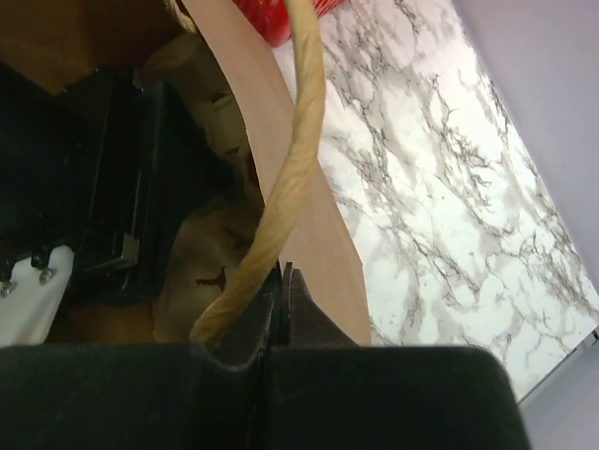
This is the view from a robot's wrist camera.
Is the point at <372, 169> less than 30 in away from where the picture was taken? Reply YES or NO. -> YES
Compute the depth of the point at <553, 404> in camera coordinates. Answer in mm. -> 574 mm
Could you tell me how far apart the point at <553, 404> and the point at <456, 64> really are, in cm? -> 52.3 cm
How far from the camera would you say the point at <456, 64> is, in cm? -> 54.9 cm
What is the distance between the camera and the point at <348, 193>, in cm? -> 49.5 cm
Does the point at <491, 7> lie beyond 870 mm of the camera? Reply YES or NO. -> NO
